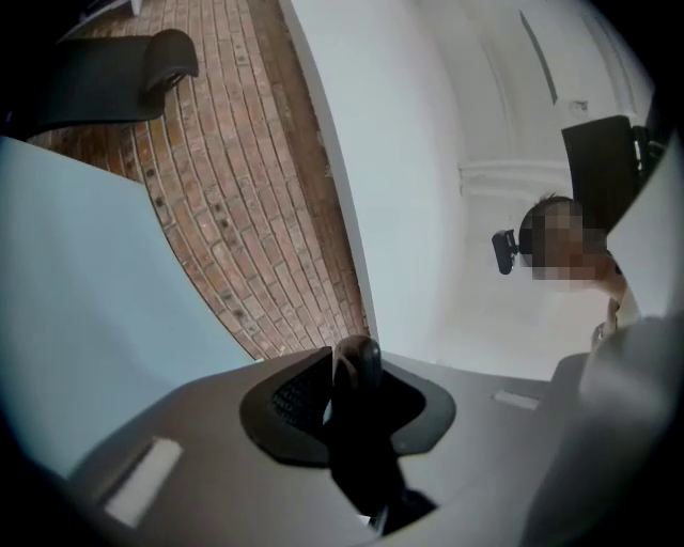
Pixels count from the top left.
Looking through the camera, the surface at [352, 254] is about 80.6 cm away.
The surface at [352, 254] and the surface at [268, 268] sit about 40.0 cm from each other.
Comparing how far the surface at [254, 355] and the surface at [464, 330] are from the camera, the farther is the surface at [464, 330].
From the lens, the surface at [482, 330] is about 170.5 cm away.
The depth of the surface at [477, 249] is 150.0 cm.
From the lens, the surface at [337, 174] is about 59.8 cm away.
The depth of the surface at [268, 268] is 62.3 cm.
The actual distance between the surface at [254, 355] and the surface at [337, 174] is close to 89.6 cm.
